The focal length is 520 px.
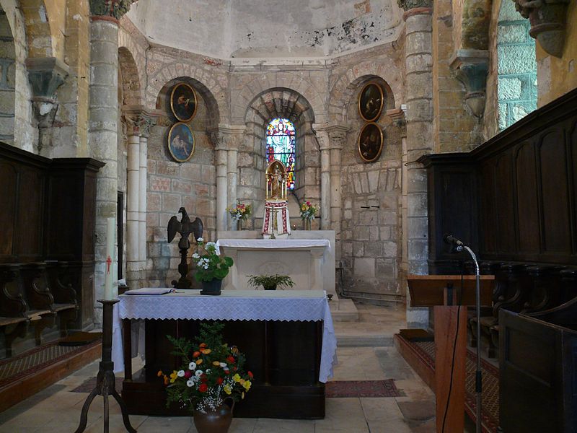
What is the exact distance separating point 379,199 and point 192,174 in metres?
4.50

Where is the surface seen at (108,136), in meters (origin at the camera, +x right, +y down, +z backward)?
(-2.97, -1.31, -8.64)

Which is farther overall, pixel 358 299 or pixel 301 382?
pixel 358 299

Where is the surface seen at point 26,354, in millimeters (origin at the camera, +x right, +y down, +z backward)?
(-3084, 1625, -6164)

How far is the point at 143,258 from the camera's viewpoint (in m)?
11.4

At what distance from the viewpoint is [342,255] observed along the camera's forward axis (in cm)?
1253

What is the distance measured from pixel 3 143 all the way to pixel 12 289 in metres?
1.84

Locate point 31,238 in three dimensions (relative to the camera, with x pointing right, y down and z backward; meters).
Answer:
(-3.72, 0.32, -7.59)

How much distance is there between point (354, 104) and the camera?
12.7 m

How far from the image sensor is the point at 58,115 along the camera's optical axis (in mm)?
8211

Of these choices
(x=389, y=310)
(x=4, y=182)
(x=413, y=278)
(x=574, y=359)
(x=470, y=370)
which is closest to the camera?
(x=574, y=359)

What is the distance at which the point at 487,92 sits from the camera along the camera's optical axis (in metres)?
8.00

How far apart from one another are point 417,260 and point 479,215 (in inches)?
51.0

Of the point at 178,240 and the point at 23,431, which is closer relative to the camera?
the point at 23,431

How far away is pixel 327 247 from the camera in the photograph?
390 inches

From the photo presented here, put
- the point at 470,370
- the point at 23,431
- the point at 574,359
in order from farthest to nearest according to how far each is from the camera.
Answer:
the point at 470,370
the point at 23,431
the point at 574,359

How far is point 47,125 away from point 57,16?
1.64 meters

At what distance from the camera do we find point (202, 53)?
41.3ft

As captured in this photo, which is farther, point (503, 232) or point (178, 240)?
point (178, 240)

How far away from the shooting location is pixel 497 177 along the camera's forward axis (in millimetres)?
7059

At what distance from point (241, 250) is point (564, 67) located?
644 centimetres

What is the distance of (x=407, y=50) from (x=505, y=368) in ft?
22.6

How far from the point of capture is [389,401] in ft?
15.8
